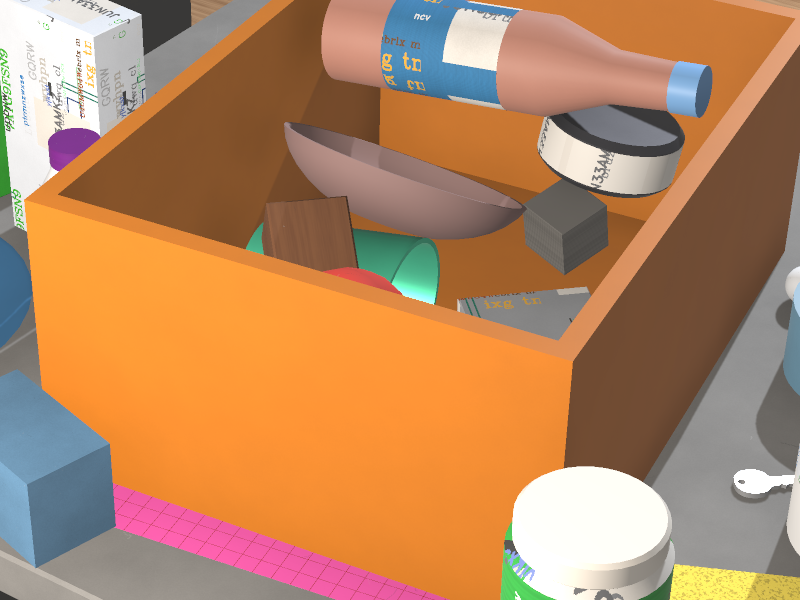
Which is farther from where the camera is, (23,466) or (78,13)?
(78,13)

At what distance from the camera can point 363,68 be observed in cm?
123.0

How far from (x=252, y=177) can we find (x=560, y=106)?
196mm

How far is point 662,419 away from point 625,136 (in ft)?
0.583

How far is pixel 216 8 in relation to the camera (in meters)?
3.396

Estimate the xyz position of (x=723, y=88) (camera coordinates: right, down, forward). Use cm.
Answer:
(20.1, -13.2, 127.7)

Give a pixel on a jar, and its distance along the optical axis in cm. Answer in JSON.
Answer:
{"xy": [588, 539], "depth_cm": 89.0}

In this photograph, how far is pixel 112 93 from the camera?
1228 mm

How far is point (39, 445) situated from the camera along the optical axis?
1058mm

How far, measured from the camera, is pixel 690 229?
3.533ft

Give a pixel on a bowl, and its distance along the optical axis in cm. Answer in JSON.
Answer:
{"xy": [396, 191], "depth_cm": 113.2}

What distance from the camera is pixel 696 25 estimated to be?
126.3 centimetres

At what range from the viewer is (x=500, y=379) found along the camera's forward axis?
0.961m

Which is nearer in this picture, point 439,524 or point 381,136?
point 439,524

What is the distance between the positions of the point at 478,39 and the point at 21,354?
32.8 centimetres

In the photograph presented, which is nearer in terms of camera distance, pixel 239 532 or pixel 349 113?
pixel 239 532

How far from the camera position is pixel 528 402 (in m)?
0.961

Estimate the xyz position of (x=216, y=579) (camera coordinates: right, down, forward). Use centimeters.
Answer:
(-9.5, 14.5, 106.0)

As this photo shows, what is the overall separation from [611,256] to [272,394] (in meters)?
0.355
